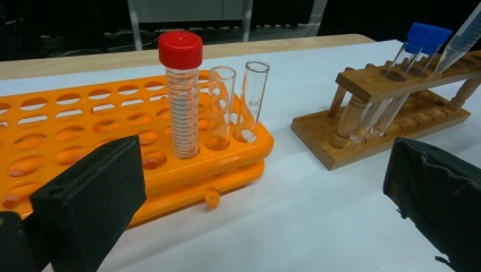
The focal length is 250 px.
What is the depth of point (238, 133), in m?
0.180
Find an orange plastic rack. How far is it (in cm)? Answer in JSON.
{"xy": [59, 121], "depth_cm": 17.5}
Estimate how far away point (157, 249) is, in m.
0.162
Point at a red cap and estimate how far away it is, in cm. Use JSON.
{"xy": [179, 42], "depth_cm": 11.4}
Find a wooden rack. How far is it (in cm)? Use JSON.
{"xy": [430, 113], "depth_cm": 30.5}
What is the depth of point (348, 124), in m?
0.218
